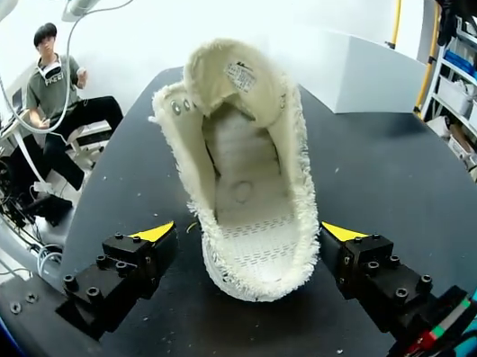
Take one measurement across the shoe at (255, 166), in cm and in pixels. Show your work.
Actual size: about 7.6 cm
Edges: (187, 191), (306, 148)
Size in the image = sqrt((306 - 187)^2 + (191 - 148)^2) = 127 px
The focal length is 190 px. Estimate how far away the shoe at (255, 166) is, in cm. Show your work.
Distance = focal length * actual size / size in the image = 190 * 7.6 / 127 = 11.4 cm
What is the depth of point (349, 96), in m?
0.285
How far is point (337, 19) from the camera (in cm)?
113.9
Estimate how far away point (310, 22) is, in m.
1.175
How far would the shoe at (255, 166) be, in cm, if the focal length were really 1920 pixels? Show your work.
Distance = focal length * actual size / size in the image = 1920 * 7.6 / 127 = 114.9 cm
